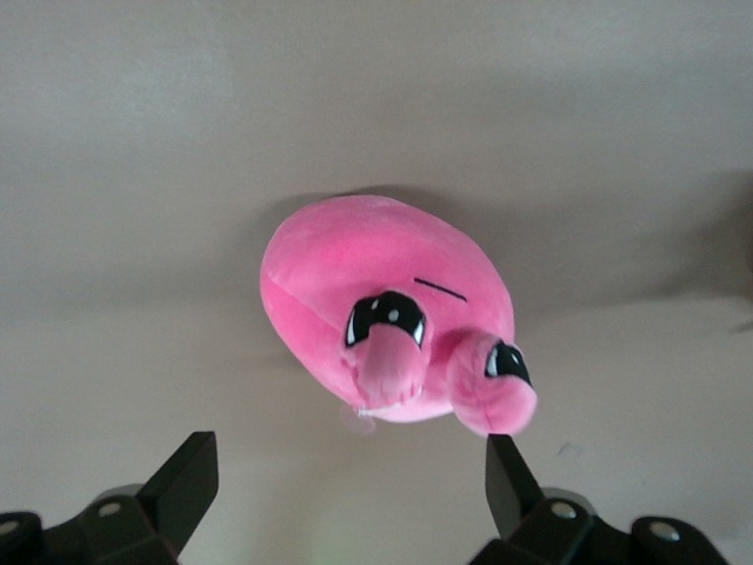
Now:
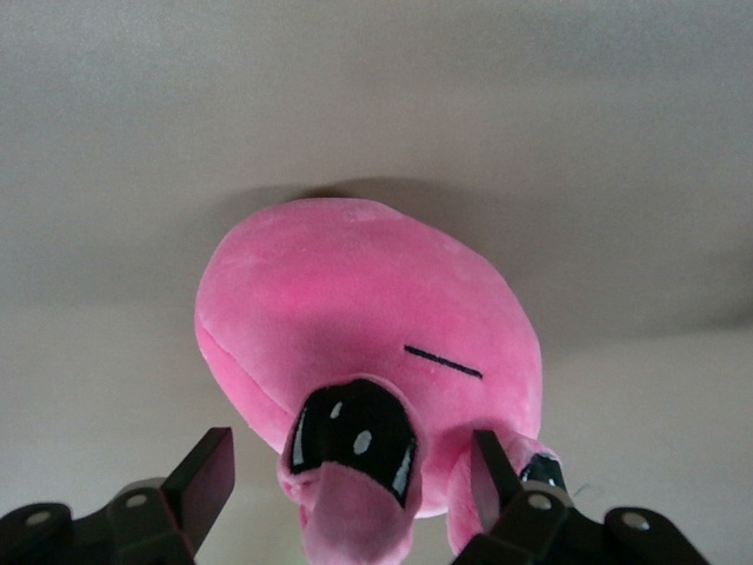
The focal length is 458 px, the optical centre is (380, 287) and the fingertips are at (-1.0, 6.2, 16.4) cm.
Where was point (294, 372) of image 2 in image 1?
[341, 300]
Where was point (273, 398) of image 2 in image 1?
[326, 320]
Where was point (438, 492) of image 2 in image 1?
[440, 379]
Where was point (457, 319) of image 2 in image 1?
[448, 263]
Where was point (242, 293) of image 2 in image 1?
[303, 253]
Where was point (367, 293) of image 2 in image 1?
[388, 246]
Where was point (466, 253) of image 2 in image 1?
[452, 229]
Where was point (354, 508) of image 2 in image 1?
[392, 344]
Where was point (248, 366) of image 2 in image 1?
[308, 301]
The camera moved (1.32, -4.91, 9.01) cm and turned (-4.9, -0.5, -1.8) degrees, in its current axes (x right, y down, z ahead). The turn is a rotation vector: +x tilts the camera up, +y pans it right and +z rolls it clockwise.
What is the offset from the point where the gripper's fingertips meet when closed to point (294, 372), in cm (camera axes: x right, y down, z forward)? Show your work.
Match in image 1: (341, 300)
Lens distortion: small
With the camera's turn undone = (341, 300) rotated by (4.9, 0.5, 1.8) degrees = (345, 260)
Shift in y = 260 - 372 = -112 px
Pixels from centre = 260 - 287 = -27 px
Depth = (focal length * move down - pixels from centre * move ahead) / shift = (458 * (-4.91) - (-27) * 9.01) / (-112) = (-2248.78 - (-243.27)) / (-112) = -2005.51 / (-112) = 17.9 cm
Right of the camera = (x - centre x) * depth / focal length = (294 - 380) * 17.9 / 458 = -3.4 cm
Down from the camera = (y - centre y) * depth / focal length = (372 - 287) * 17.9 / 458 = 3.3 cm
From the fingertips = (right, down, depth) - fingertips = (-3.4, 3.3, 17.9) - (-1.0, 6.2, 16.4) = (-2.4, -2.9, 1.5) cm
Between the fingers? no
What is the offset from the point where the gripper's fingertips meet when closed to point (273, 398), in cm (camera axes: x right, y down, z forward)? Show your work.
Match in image 1: (326, 320)
Lens distortion: small
With the camera's turn undone = (326, 320) rotated by (4.9, 0.5, 1.8) degrees = (330, 279)
Shift in y = 279 - 398 = -119 px
Pixels from centre = 279 - 287 = -8 px
Depth = (focal length * move down - pixels from centre * move ahead) / shift = (458 * (-4.91) - (-8) * 9.01) / (-119) = (-2248.78 - (-72.08)) / (-119) = -2176.7 / (-119) = 18.3 cm
Right of the camera = (x - centre x) * depth / focal length = (273 - 380) * 18.3 / 458 = -4.3 cm
Down from the camera = (y - centre y) * depth / focal length = (398 - 287) * 18.3 / 458 = 4.4 cm
From the fingertips = (right, down, depth) - fingertips = (-4.3, 4.4, 18.3) - (-1.0, 6.2, 16.4) = (-3.3, -1.8, 1.9) cm
Between the fingers? no
